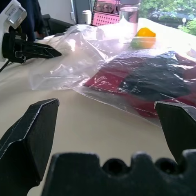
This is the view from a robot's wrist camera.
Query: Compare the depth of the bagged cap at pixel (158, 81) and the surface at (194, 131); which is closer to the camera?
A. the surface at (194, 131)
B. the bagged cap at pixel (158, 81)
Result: A. the surface at (194, 131)
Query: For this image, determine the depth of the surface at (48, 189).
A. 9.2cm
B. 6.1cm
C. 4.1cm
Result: C. 4.1cm
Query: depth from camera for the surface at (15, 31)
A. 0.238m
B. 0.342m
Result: B. 0.342m
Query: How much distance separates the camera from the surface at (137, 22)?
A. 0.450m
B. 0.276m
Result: A. 0.450m
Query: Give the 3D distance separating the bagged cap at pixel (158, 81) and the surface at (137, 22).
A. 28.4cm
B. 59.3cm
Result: A. 28.4cm
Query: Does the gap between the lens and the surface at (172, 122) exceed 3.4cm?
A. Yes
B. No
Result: A. Yes
